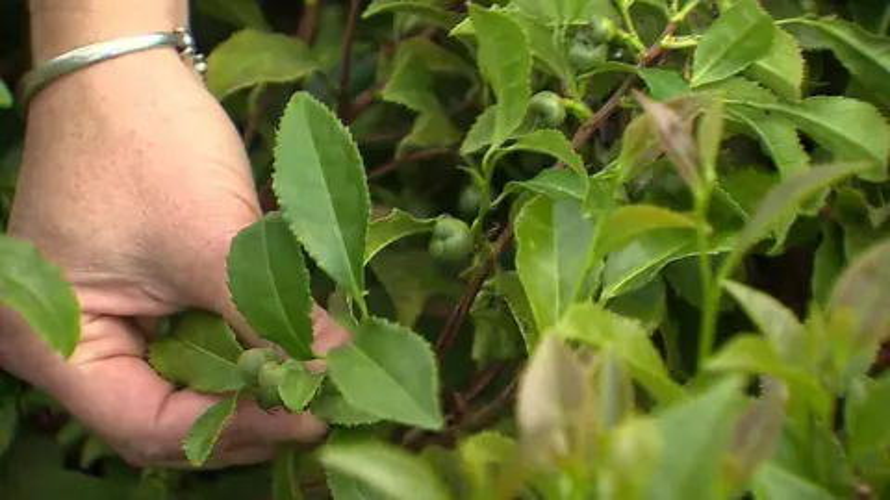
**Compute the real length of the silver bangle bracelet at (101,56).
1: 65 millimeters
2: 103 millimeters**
1

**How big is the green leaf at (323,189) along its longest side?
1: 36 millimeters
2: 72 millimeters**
2

